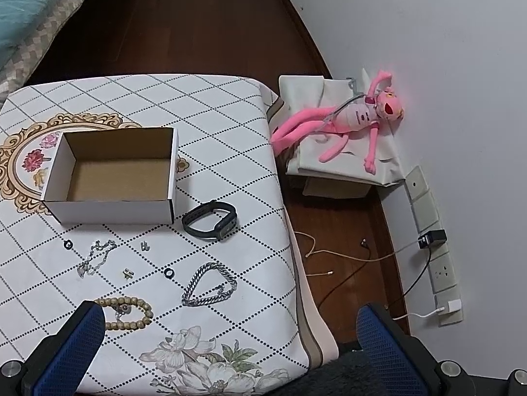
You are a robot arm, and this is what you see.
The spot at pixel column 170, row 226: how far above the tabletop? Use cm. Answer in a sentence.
It's 0.0 cm up.
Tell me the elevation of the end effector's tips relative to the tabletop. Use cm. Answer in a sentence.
I'd estimate 26.3 cm.
